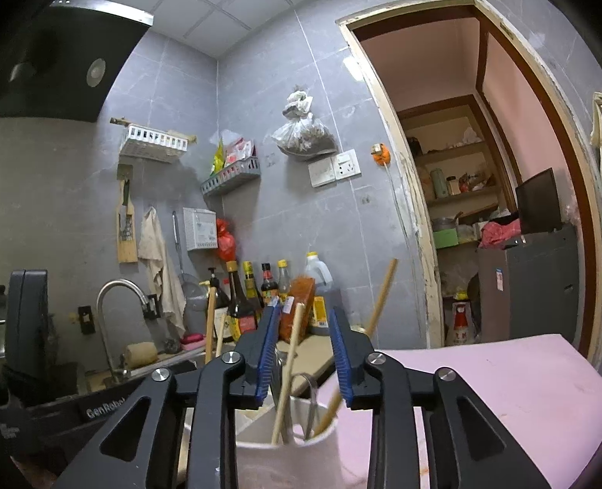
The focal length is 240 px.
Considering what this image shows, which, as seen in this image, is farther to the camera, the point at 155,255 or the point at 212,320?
the point at 155,255

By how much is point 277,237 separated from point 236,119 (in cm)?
61.8

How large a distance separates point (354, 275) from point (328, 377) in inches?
13.54

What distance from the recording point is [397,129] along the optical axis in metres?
0.634

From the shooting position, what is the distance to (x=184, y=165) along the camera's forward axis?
86.2 centimetres

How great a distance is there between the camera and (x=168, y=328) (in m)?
0.681

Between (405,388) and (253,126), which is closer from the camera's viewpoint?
(405,388)

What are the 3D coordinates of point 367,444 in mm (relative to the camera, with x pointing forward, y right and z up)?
(193, 79, -233)

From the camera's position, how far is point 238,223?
961 millimetres

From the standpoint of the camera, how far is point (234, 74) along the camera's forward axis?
3.312 feet

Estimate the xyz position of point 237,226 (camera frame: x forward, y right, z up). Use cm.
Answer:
(96.7, -26.5, 7.7)

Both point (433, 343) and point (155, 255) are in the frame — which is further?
point (155, 255)

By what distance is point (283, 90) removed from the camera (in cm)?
83.7

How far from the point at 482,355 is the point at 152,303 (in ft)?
2.793

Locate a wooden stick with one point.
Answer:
[289,365]

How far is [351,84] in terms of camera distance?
0.691m

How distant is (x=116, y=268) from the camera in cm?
56.8

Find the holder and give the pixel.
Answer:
[295, 461]

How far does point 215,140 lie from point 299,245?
698 mm
